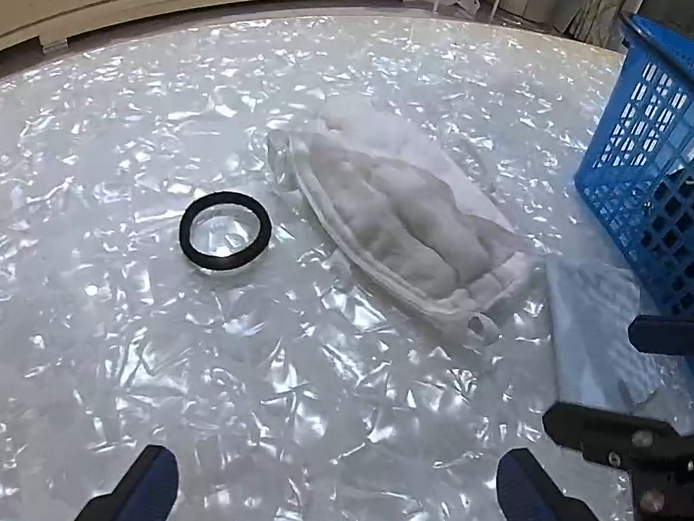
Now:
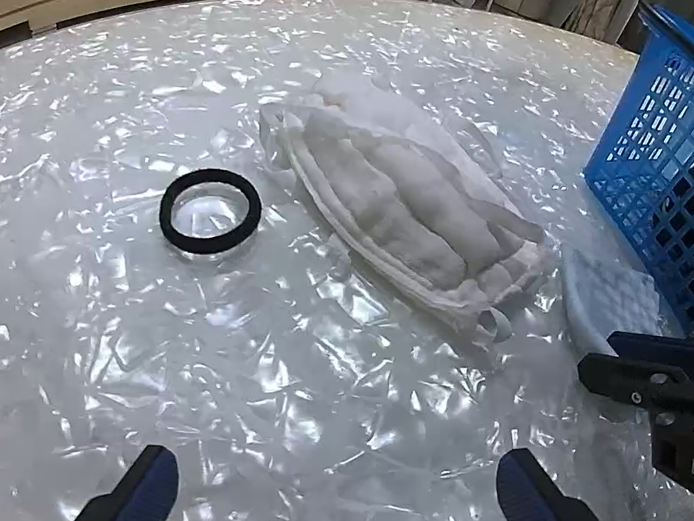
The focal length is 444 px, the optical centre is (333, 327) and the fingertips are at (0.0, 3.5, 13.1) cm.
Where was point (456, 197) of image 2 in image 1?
[447, 213]
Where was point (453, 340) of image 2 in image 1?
[445, 344]
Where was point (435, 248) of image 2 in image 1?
[428, 260]
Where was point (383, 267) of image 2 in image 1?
[381, 278]
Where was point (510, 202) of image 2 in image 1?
[500, 215]
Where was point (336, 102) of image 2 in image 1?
[337, 126]
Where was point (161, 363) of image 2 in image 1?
[184, 368]
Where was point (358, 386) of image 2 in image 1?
[359, 386]
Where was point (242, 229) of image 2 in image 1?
[254, 247]
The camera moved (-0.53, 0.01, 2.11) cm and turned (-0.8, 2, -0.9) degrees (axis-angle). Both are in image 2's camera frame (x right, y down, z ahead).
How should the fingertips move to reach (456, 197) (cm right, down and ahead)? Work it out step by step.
Same point in image 1: (447, 213)
Lens distortion: small
Corrected for the turn = (447, 213) rotated by (0.8, -2, 0.9) degrees = (433, 209)
Disparity in x = 433 - 456 = -23 px
Pixels from centre = 433 - 333 = 100 px
Depth = (focal length * move right - pixels from centre * move ahead) / disparity = (444 * (-0.53) - 100 * 2.11) / (-23) = (-235.32 - 211) / (-23) = -446.32 / (-23) = 19.4 cm
Right of the camera ~ 5.7 cm
Down from the camera ~ -6.0 cm
Offset = (right, down, depth) - fingertips = (5.7, -6.0, 19.4) - (0.0, 3.5, 13.1) = (5.7, -9.5, 6.3) cm
If I closed now, would that point be between the fingertips? no
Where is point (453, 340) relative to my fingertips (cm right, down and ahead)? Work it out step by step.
Same point in image 1: (445, 344)
Lens distortion: small
Corrected for the turn = (445, 344) rotated by (0.8, -2, 0.9) degrees = (428, 339)
Disparity in x = 428 - 453 = -25 px
Pixels from centre = 428 - 333 = 95 px
Depth = (focal length * move right - pixels from centre * move ahead) / disparity = (444 * (-0.53) - 95 * 2.11) / (-25) = (-235.32 - 200.45) / (-25) = -435.77 / (-25) = 17.4 cm
Right of the camera = (x - centre x) * depth / focal length = (453 - 333) * 17.4 / 444 = 4.7 cm
Down from the camera = (y - centre y) * depth / focal length = (340 - 327) * 17.4 / 444 = 0.5 cm
Offset = (right, down, depth) - fingertips = (4.7, 0.5, 17.4) - (0.0, 3.5, 13.1) = (4.7, -3.0, 4.3) cm
If I closed now, would that point be between the fingertips? no
